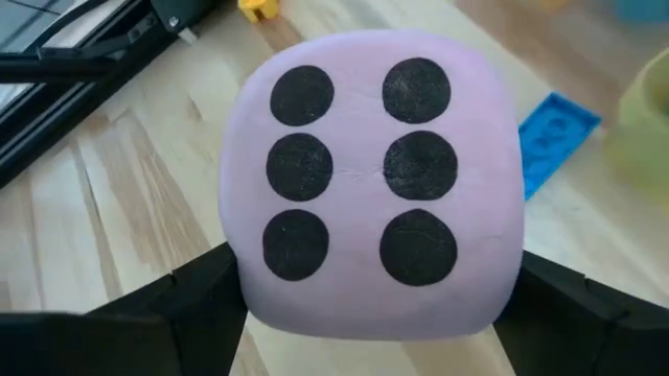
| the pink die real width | 2.9 inches |
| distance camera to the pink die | 3.2 inches |
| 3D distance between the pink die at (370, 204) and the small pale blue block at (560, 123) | 7.1 inches |
